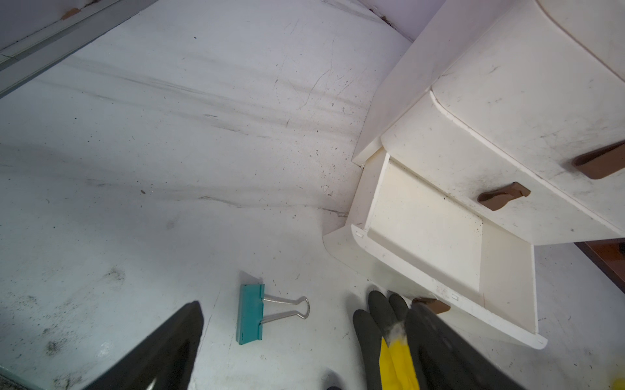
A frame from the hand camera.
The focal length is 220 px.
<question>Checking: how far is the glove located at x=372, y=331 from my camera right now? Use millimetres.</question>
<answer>Approximately 236 millimetres.</answer>
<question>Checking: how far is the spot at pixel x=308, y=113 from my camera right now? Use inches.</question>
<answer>Approximately 13.6 inches.</answer>
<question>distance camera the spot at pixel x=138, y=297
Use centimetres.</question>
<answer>Approximately 21.1 centimetres.</answer>
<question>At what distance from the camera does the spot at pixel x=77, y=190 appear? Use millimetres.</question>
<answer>Approximately 223 millimetres.</answer>
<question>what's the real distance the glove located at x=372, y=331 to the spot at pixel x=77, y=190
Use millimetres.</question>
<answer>Approximately 336 millimetres.</answer>
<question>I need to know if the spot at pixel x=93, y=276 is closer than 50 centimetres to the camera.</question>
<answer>Yes.</answer>
